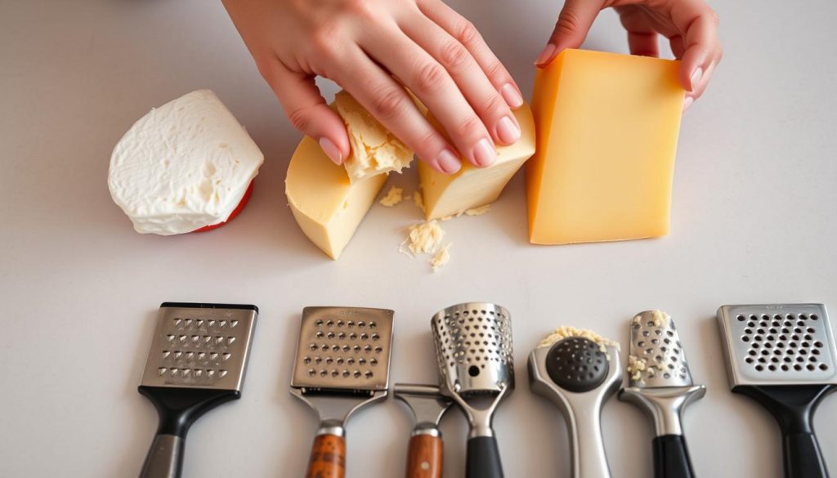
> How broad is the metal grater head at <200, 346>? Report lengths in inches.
2.1
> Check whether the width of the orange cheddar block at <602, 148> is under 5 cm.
no
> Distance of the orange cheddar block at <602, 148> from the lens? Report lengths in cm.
52.9
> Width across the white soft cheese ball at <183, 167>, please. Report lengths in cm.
8.8
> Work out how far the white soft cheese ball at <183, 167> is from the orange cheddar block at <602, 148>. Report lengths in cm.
24.9
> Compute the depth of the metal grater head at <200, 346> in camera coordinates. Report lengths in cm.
52.1
